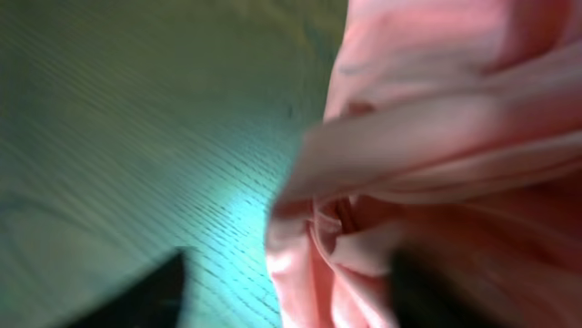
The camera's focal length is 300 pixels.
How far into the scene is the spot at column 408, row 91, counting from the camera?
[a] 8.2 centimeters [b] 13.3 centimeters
[b] 13.3 centimeters
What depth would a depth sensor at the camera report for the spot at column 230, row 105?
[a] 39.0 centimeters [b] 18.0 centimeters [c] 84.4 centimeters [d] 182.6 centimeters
[b] 18.0 centimeters
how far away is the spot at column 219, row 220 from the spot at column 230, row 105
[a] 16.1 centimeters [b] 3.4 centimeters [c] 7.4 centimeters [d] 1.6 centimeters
[c] 7.4 centimeters
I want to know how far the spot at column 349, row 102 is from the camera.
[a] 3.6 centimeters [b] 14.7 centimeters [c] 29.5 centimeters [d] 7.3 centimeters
[b] 14.7 centimeters
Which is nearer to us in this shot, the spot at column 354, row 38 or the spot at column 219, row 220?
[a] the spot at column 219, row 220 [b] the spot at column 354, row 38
[b] the spot at column 354, row 38
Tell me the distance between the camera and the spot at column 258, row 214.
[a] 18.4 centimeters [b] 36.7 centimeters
[a] 18.4 centimeters
